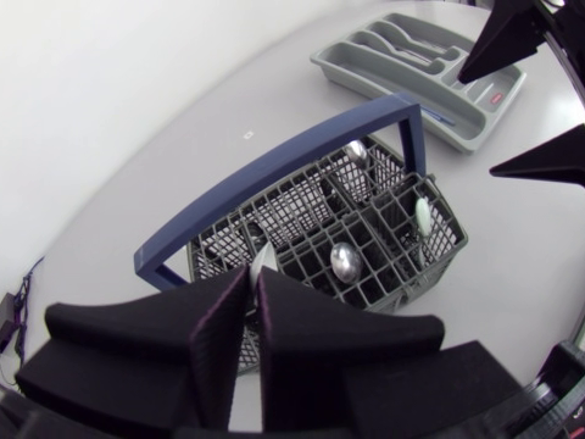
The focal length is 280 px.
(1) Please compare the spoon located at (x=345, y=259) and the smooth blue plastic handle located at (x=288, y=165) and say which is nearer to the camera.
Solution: It's the smooth blue plastic handle.
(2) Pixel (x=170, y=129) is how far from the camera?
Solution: Maybe 0.628 m.
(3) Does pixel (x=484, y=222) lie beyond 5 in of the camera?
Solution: yes
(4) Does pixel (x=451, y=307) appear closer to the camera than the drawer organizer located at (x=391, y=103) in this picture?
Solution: no
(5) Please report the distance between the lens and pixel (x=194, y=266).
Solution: It's 0.244 m away.
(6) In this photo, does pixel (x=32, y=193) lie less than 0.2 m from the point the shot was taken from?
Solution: no
